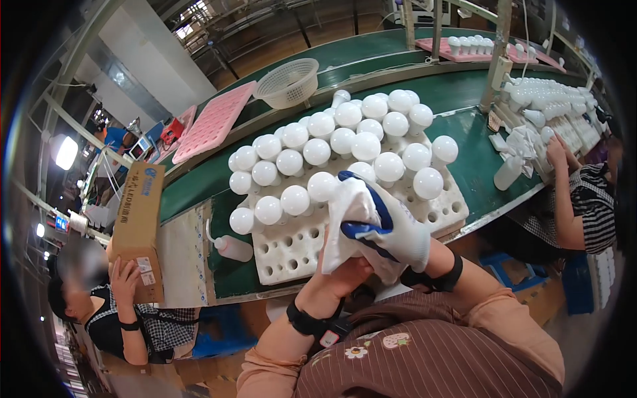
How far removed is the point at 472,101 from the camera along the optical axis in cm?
59.0

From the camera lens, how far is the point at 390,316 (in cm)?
35.7

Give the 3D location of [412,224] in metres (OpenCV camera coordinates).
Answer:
(0.119, 0.025, 0.242)

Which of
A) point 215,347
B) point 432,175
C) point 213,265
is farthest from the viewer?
point 215,347

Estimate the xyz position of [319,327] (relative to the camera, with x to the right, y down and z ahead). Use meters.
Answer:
(0.000, 0.199, 0.289)

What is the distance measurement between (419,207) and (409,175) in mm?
87

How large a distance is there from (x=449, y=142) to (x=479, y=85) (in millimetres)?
654

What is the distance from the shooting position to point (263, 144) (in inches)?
18.76

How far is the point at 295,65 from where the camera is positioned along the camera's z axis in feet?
2.290

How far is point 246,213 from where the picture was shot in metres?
0.469

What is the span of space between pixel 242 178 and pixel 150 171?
1.314 feet

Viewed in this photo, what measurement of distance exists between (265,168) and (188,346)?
957 mm

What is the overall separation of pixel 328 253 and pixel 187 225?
73.0 centimetres

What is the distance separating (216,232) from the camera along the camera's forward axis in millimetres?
666

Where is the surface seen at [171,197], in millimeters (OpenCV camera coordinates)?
(-794, -42, 883)

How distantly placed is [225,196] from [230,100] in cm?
56.6

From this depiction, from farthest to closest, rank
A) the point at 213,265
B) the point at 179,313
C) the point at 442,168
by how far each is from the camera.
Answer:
the point at 179,313
the point at 213,265
the point at 442,168

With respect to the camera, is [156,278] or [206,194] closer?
[156,278]

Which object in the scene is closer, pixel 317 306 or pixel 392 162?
pixel 317 306

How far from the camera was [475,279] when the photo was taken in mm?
241

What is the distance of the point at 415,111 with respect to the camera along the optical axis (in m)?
0.445

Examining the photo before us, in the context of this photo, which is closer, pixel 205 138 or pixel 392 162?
pixel 392 162

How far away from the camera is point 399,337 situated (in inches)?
9.23
